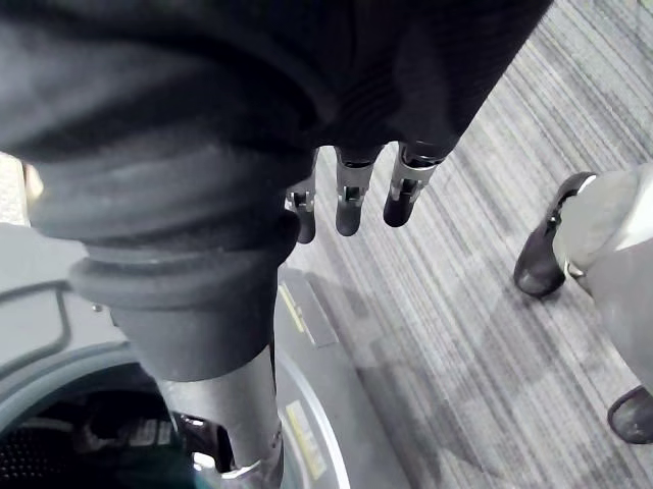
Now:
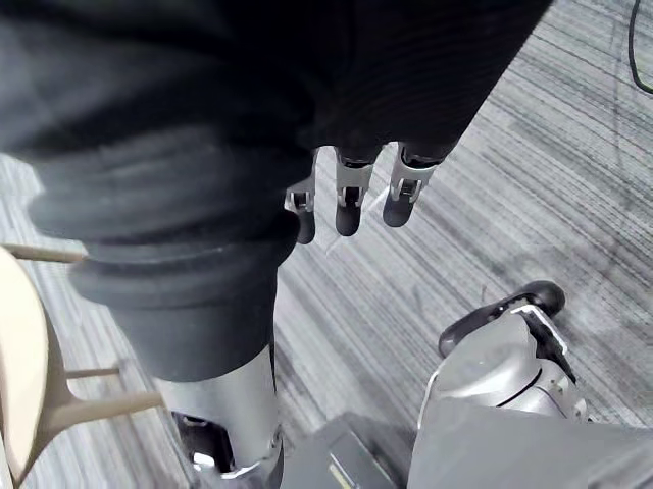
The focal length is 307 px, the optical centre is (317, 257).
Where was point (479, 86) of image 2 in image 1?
on the gripper
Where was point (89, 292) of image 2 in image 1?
on the gripper
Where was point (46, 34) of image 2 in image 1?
on the gripper
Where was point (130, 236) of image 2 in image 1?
on the gripper
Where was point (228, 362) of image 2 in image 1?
on the gripper
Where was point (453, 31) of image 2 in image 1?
on the gripper
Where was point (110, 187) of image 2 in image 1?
on the gripper
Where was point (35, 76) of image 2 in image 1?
on the gripper
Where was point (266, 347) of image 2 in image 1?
on the gripper
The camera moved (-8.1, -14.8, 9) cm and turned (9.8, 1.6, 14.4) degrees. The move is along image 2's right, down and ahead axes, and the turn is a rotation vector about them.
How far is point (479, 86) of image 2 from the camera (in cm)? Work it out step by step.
Same point in image 1: it moves with the camera, so can't triangulate
Estimated depth ~ 7.0 cm
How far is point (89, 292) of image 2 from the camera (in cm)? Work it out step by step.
Same point in image 1: it moves with the camera, so can't triangulate
Estimated depth ~ 5.2 cm
